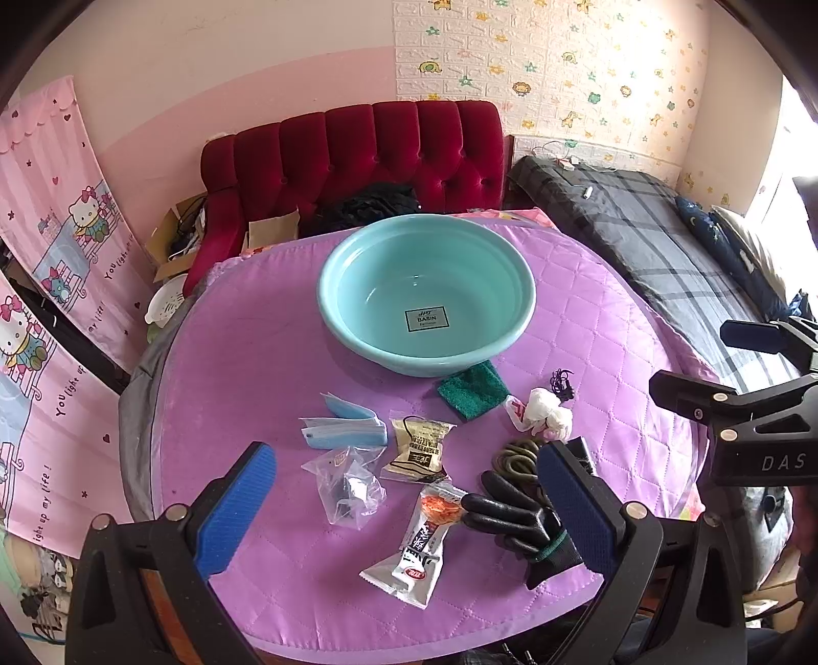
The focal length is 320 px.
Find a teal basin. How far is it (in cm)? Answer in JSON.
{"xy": [422, 294], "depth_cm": 48.1}
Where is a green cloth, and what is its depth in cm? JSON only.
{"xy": [478, 389], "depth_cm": 38.5}
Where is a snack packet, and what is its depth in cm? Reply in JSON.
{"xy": [407, 576], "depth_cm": 24.9}
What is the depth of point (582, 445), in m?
0.31
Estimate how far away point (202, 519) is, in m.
0.07
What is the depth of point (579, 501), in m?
0.08
